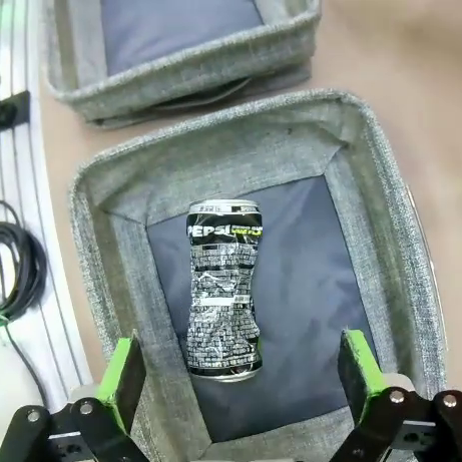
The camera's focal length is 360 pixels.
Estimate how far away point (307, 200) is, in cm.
29.9
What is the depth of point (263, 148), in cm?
29.3
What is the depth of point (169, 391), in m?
0.289
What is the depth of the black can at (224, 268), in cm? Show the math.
Real size ~ 13.3 cm
Edges: (224, 199), (224, 381)
Size in pixels = 381 - 199 = 182 px
Distance from the camera = focal length * real size / size in pixels = 360 * 13.3 / 182 = 26.3 cm
